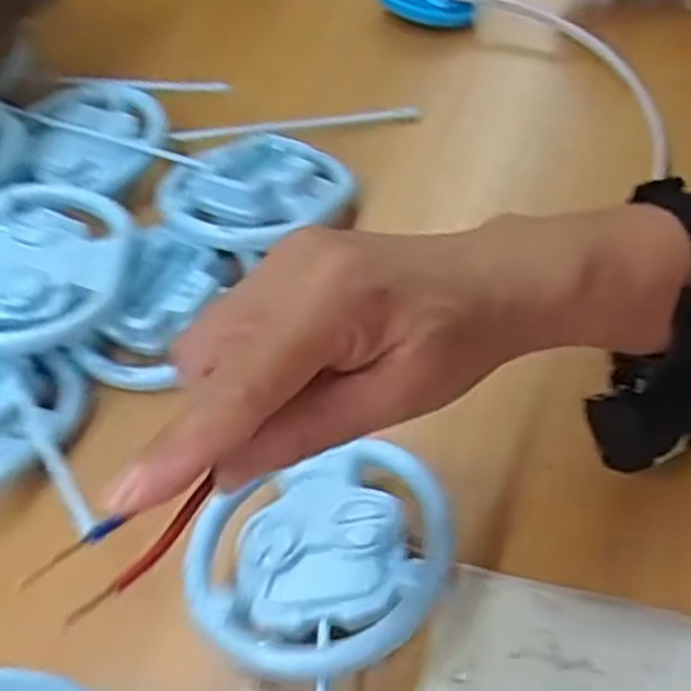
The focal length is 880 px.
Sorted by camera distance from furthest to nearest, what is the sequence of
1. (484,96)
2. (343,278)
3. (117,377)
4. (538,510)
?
(484,96) → (117,377) → (538,510) → (343,278)

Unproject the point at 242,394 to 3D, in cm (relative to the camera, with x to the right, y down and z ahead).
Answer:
(-2.7, 1.3, 23.8)

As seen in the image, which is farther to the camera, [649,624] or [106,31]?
[106,31]

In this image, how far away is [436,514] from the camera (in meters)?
0.350

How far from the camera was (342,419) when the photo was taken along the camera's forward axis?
25.6 centimetres

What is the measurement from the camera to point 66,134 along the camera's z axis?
0.546m

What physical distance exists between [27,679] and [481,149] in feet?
1.262

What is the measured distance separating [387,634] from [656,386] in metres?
0.138

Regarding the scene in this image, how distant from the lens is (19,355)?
0.439 meters

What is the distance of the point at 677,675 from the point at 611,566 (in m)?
0.055

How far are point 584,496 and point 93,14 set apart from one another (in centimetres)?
53.6

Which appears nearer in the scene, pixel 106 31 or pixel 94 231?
pixel 94 231

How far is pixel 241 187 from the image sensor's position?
46.5 cm

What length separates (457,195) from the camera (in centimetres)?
53.2

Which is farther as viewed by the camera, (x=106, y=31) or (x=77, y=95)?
(x=106, y=31)

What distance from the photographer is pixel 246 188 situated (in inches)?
18.32

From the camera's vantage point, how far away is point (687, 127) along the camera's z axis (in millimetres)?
1452

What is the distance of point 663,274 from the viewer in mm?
297

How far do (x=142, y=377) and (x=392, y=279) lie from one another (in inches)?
9.20

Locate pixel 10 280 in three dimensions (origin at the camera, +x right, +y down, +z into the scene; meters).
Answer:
(-0.160, -0.032, 0.440)

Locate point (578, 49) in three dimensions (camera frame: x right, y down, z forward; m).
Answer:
(0.149, -0.190, 0.539)

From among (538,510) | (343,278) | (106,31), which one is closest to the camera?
(343,278)

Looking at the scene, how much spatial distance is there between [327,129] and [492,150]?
0.337 feet
